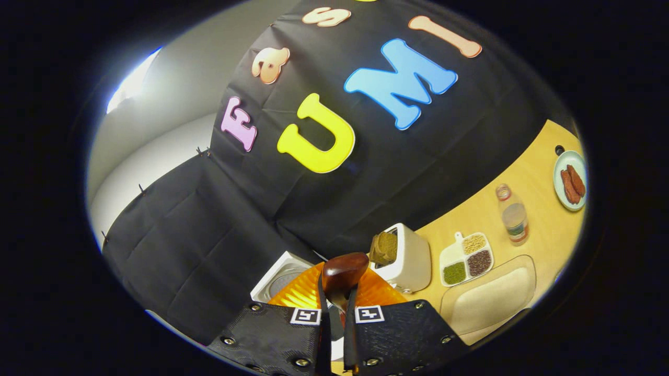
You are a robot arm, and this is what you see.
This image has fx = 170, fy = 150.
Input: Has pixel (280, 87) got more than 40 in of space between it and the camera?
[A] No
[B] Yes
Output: [A] No
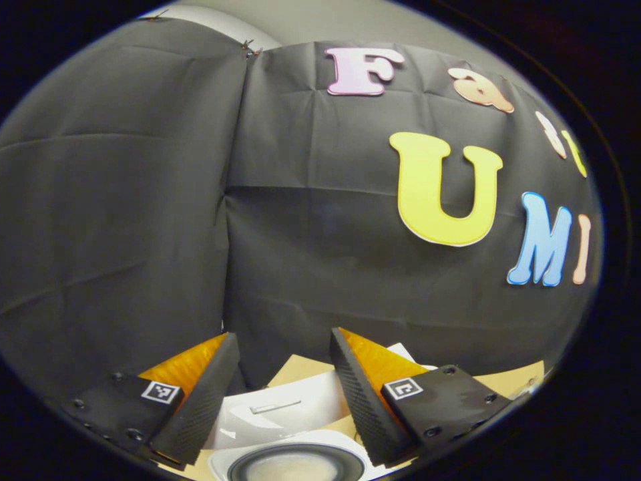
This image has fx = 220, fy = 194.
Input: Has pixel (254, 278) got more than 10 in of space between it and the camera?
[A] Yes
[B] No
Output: [A] Yes
